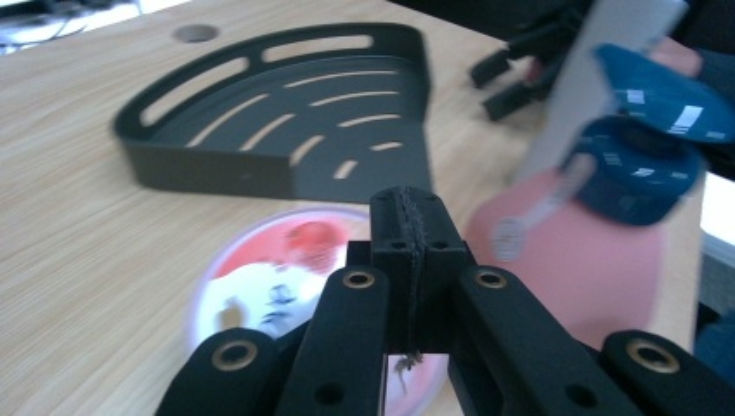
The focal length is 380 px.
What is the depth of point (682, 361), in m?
0.055
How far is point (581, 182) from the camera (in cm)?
12.5
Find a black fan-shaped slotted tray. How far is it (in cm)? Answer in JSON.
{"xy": [302, 130], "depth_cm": 31.9}
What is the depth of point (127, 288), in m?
0.211
